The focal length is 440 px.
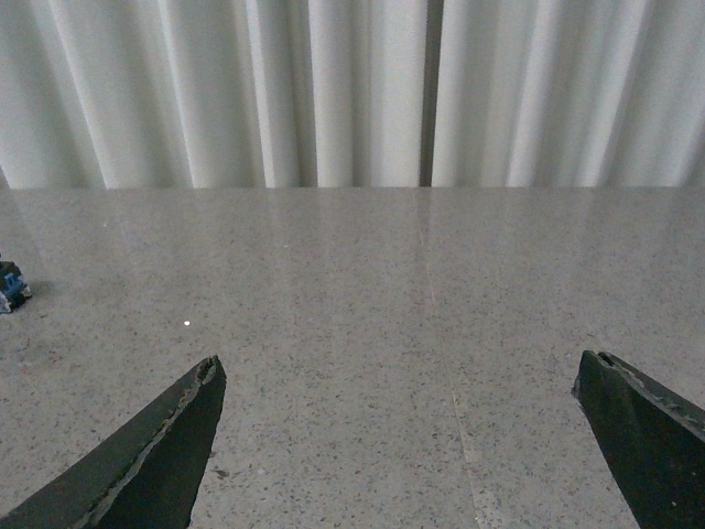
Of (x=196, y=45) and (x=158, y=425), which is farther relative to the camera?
(x=196, y=45)

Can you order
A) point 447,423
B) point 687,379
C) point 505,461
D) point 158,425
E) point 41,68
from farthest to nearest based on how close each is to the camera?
point 41,68
point 687,379
point 447,423
point 505,461
point 158,425

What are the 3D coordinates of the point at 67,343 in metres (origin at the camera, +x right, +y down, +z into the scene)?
(-0.237, 0.061, 0.361)

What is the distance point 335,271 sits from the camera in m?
0.461

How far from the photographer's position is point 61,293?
0.427m

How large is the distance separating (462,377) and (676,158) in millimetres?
595

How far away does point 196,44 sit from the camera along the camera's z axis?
606 millimetres

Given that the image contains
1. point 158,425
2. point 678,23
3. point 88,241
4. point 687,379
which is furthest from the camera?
point 678,23

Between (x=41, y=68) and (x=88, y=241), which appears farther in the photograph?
(x=41, y=68)

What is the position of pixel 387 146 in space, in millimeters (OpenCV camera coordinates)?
(53, -190, 673)

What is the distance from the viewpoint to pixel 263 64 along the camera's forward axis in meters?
0.604

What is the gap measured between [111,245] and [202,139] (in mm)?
230

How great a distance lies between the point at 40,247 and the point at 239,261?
0.251m

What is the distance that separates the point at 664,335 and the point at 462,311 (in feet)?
0.548

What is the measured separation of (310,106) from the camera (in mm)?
654

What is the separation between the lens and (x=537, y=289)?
1.405 feet

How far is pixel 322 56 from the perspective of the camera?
23.66 inches

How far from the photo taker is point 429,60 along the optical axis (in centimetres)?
61.8

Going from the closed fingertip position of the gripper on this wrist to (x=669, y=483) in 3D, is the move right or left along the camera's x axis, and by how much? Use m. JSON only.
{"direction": "right", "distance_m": 0.047}

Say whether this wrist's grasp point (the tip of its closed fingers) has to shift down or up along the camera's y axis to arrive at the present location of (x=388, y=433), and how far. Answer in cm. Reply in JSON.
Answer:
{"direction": "down", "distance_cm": 8.3}

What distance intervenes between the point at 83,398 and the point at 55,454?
0.046m

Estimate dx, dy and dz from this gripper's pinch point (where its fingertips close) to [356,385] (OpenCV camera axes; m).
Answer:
(-0.005, 0.062, 0.220)

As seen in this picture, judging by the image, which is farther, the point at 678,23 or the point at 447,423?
the point at 678,23

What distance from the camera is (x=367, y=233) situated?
54.0 centimetres

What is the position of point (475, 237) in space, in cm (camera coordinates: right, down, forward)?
(14.7, -3.9, 52.9)

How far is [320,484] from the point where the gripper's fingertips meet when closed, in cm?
18.5

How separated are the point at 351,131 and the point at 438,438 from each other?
1.659 ft
